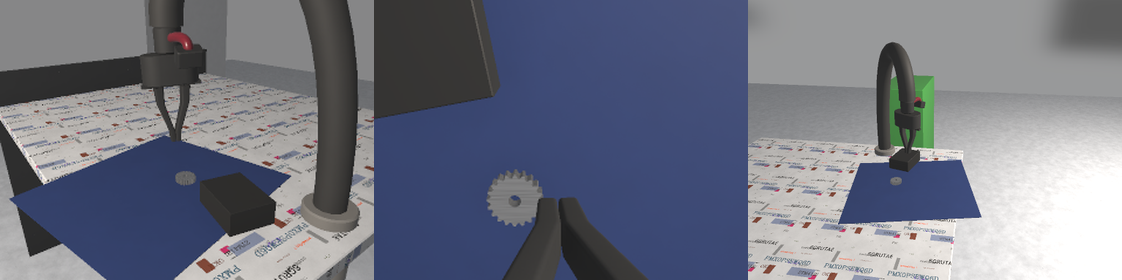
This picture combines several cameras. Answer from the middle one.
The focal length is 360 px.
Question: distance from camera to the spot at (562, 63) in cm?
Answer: Approximately 24.7 centimeters.

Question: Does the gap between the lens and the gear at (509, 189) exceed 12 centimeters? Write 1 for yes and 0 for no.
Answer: 1

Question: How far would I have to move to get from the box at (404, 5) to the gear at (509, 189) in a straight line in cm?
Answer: Best guess: 13.9 centimeters.

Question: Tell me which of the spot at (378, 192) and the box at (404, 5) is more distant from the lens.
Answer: The spot at (378, 192) is deeper.

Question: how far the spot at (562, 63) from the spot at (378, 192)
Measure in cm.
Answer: That's roughly 16.9 centimeters.

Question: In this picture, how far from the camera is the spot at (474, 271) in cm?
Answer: That's 29.2 centimeters.

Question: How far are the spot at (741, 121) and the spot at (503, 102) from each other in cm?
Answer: The distance is about 16.6 centimeters.

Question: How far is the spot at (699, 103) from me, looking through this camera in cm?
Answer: It's about 26.2 centimeters away.

